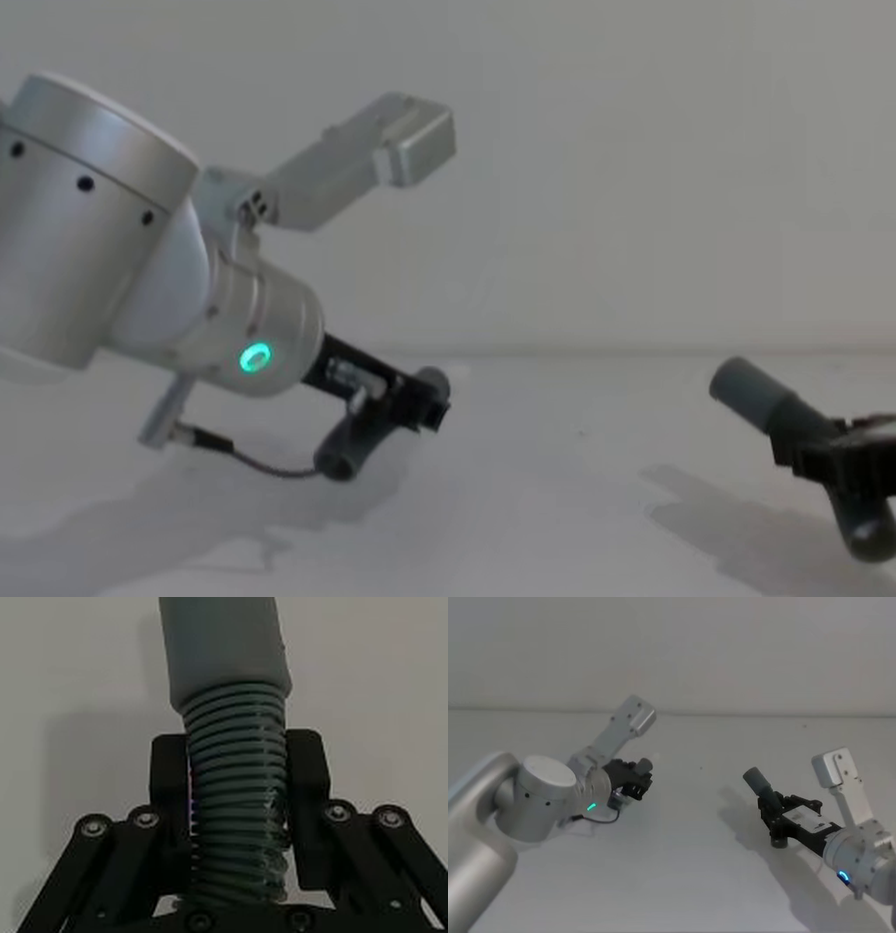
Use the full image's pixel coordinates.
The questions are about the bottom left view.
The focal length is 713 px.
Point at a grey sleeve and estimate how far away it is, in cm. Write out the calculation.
Pixel: (219, 603)
Edges: (161, 623), (275, 605)
Apparent span = √((275 − 161)² + (623 − 605)²) = 115 px
True span ≈ 2.9 cm
Depth = focal length × true span ÷ apparent span = 713 × 2.9 ÷ 115 = 18.0 cm
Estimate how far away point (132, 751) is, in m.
0.208
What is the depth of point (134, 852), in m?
0.145
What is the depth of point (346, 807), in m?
0.154
